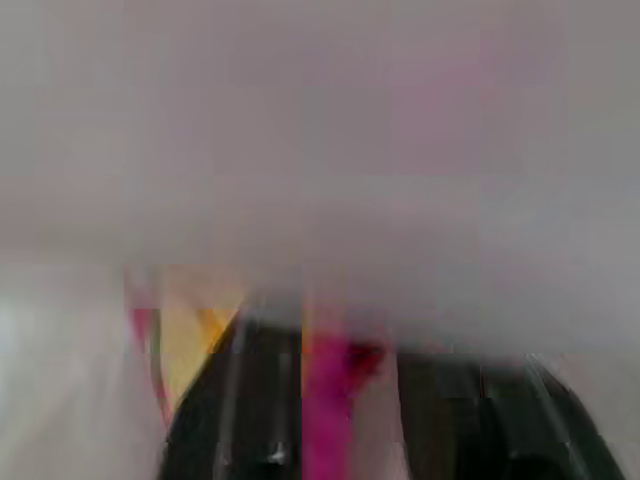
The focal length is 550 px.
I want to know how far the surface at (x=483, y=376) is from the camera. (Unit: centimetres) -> 6.9 centimetres, roughly.
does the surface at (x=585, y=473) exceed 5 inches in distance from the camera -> No
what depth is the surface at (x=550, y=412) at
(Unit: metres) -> About 0.067 metres.
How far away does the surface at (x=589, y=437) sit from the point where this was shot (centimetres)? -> Its depth is about 6.7 centimetres.
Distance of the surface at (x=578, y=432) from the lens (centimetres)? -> Roughly 6.7 centimetres.
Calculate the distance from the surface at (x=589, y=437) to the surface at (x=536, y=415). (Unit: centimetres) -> About 0.7 centimetres, straight-line.
